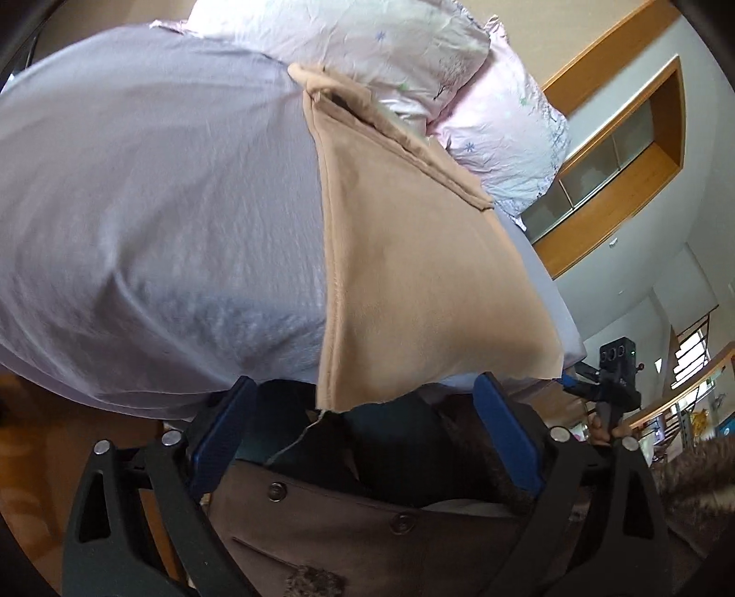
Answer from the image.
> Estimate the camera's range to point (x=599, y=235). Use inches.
61.9
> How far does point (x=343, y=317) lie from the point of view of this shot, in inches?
4.6
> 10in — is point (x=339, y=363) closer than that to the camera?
Yes
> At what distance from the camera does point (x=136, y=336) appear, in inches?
3.1
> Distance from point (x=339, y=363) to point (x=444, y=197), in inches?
11.6
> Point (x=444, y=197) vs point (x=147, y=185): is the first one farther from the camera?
Yes
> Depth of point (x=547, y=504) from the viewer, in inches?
1.7
